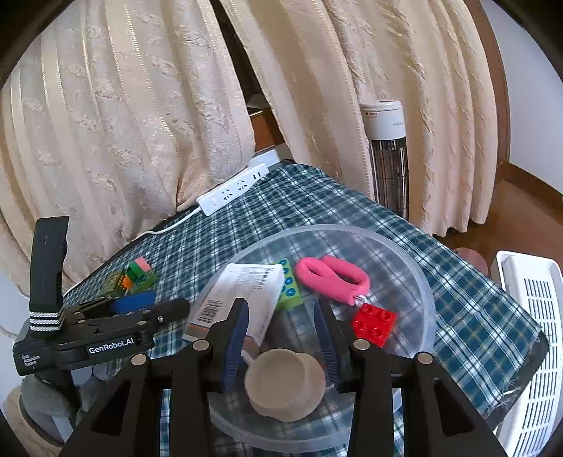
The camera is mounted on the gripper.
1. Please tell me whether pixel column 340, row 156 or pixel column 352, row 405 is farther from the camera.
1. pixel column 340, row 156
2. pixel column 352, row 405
1
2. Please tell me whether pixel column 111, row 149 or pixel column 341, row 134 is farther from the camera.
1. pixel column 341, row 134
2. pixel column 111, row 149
1
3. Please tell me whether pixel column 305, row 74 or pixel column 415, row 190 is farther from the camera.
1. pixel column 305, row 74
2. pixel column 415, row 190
2
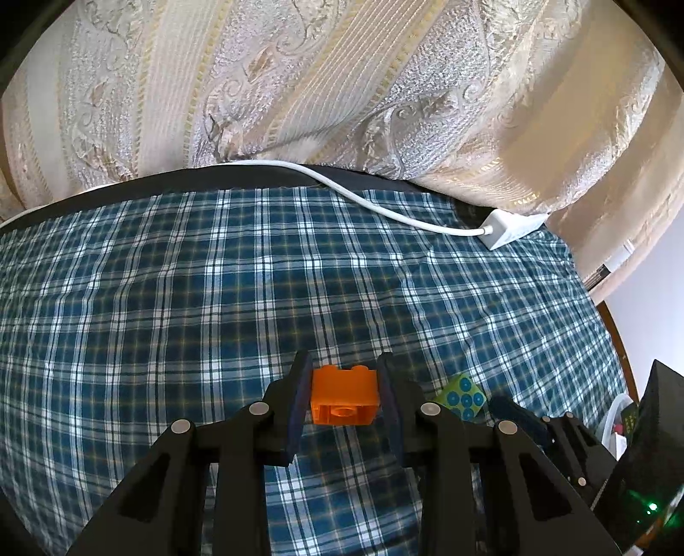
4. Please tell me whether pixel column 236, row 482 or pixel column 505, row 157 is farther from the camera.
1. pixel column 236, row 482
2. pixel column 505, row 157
2
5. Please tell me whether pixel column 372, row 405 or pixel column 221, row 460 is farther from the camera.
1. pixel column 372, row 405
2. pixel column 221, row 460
1
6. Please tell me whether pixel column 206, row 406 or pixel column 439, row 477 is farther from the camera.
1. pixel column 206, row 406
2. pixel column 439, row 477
1
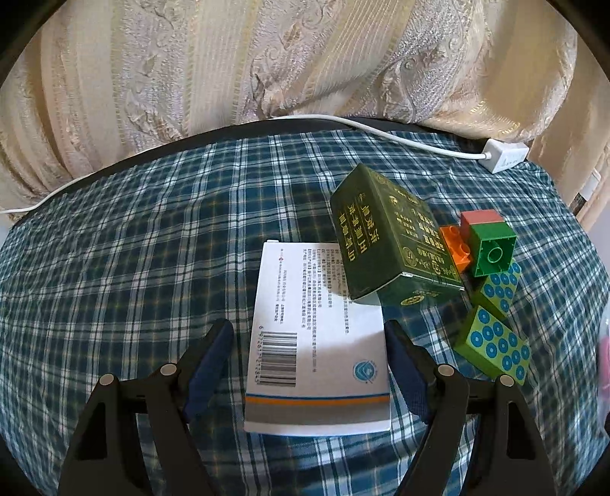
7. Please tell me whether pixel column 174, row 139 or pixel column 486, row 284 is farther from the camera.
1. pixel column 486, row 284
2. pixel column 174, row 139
2
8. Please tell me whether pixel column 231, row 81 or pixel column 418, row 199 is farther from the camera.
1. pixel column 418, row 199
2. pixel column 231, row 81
2
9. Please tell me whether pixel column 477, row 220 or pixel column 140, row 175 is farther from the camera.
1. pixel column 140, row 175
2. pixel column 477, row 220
1
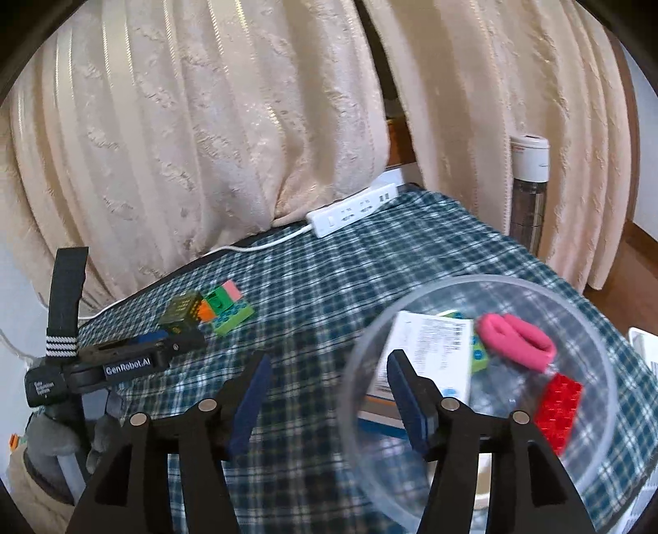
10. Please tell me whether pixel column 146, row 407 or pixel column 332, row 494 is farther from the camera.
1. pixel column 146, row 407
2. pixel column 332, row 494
1
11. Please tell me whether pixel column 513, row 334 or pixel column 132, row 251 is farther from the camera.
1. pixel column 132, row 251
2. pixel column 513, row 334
1
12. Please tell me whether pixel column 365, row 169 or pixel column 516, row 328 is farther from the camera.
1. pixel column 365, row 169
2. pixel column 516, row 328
1
